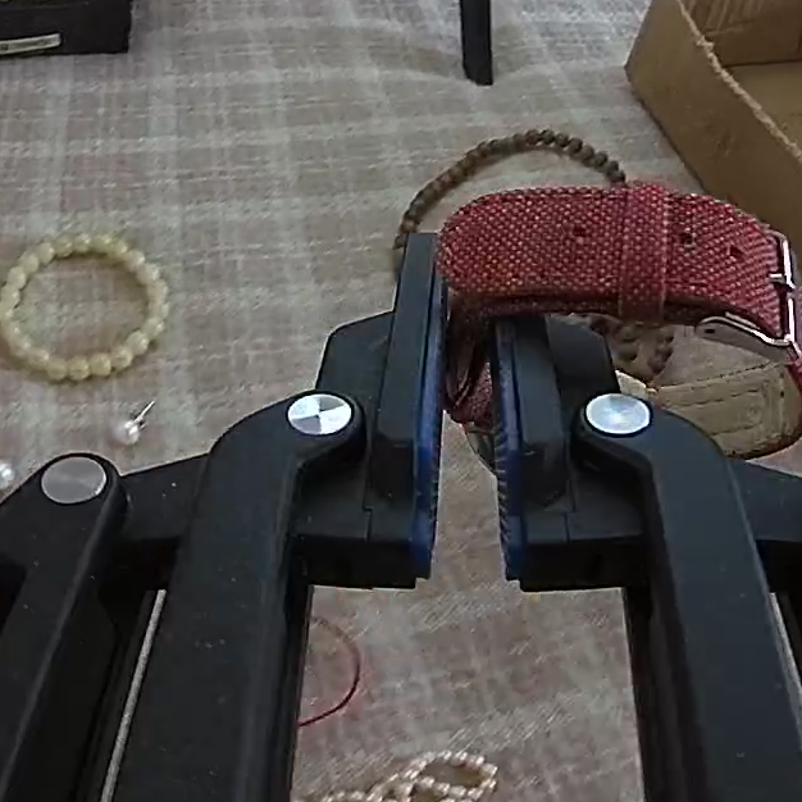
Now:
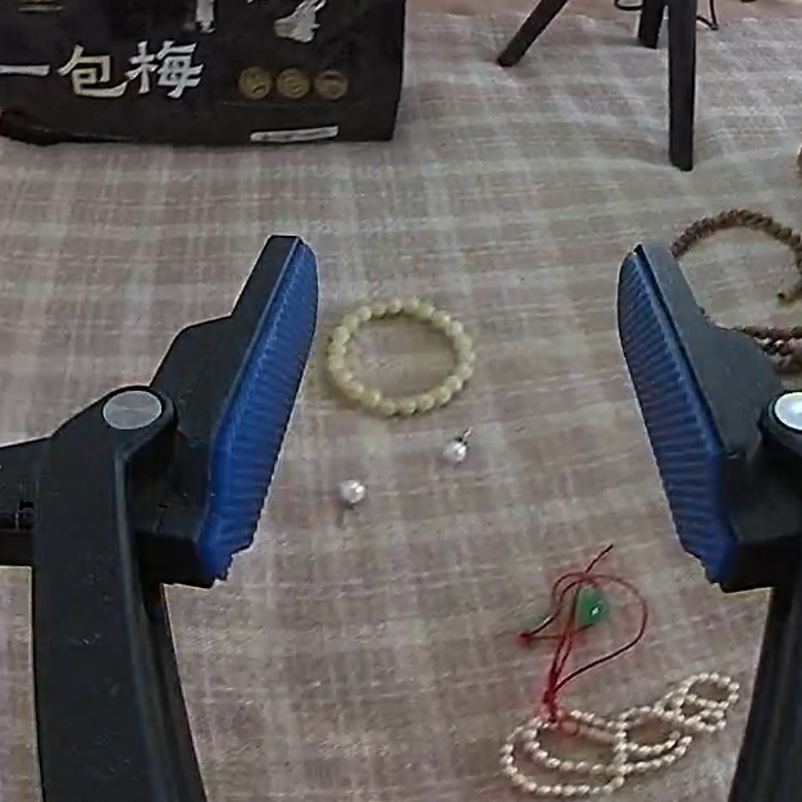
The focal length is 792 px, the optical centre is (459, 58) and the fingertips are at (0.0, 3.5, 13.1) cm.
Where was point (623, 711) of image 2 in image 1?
[328, 793]
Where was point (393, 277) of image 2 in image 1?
[91, 208]
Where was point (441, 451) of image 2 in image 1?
[112, 429]
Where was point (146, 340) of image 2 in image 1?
out of view
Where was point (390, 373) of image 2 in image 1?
[69, 327]
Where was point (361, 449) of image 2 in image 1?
[22, 420]
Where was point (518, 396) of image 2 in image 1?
[220, 361]
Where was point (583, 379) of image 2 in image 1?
[306, 342]
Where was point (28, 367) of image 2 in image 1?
out of view
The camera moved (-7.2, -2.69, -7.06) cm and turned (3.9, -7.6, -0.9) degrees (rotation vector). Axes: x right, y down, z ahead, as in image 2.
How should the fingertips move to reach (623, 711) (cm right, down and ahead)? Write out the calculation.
Same point in image 1: (328, 793)
Lens distortion: too large to triangulate
Estimated depth ≈ 19.1 cm
Right of the camera ≈ 5.4 cm
Down from the camera ≈ 21.6 cm
Offset = (right, down, depth) - fingertips = (5.4, 21.6, 19.1) - (0.0, 3.5, 13.1) = (5.4, 18.1, 6.0) cm
Between the fingers? no
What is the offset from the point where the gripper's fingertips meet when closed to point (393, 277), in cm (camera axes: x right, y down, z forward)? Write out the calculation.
Same point in image 1: (91, 208)
Lens distortion: too large to triangulate
Estimated depth ≈ 35.3 cm
Right of the camera ≈ -3.0 cm
Down from the camera ≈ 10.0 cm
Offset = (right, down, depth) - fingertips = (-3.0, 10.0, 35.3) - (0.0, 3.5, 13.1) = (-3.0, 6.5, 22.2) cm
Between the fingers? no
